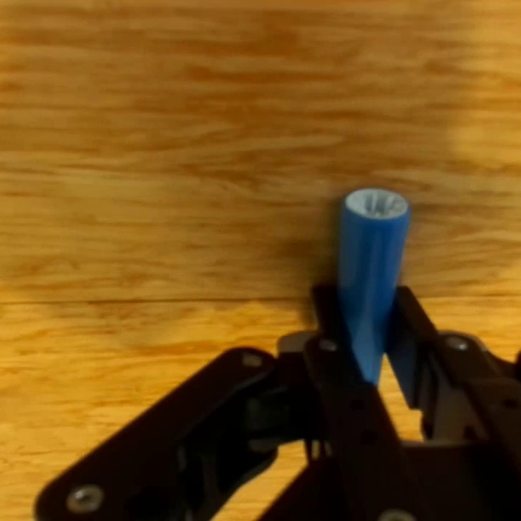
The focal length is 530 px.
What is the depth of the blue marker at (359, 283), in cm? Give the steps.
Physical span ≈ 1.6 cm
Edge pixels: (337, 280), (395, 289)
Span in pixels = √((395 - 337)² + (289 - 280)²) = 59 px
Depth = focal length · physical span / span in pixels = 530 · 1.6 / 59 = 14.4 cm
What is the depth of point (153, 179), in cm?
13.8
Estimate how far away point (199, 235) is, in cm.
15.0
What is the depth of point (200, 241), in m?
0.15
